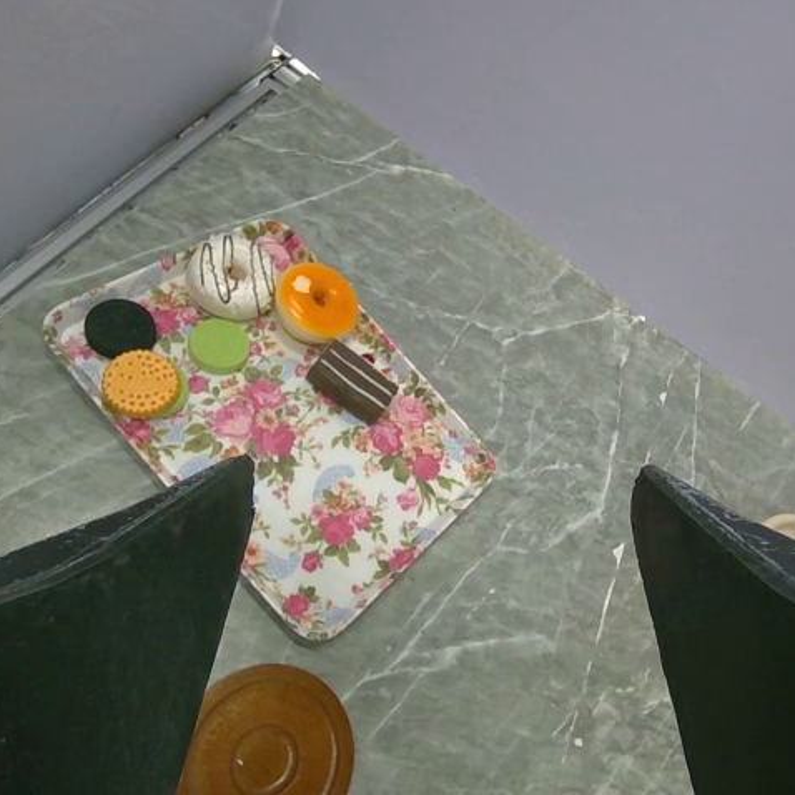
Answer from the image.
Would you say the brown layered slice at column 341, row 375 is to the right of my fingertips? Yes or no?
=> No
Lateral avoidance of the floral tray at column 356, row 496: which direction should the gripper move?
=> Right
Hey, if I nudge the gripper 20 centimeters forward, are the fingertips going to end up past the orange doughnut at column 315, row 295? Yes or no?
=> No
If the robot picked up the brown layered slice at column 341, row 375 and carried it over to the floral tray at column 356, row 496, would it move up or down in the image?
=> Down
Is the floral tray at column 356, row 496 located up or down from the orange doughnut at column 315, row 295, as seen in the picture?
=> Down
Looking at the image, is the orange doughnut at column 315, row 295 to the left or to the right of the gripper's fingertips?
=> Left
Looking at this image, if the gripper moves 30 centimeters forward, will the fingertips travel beyond the floral tray at column 356, row 496? Yes or no?
=> Yes
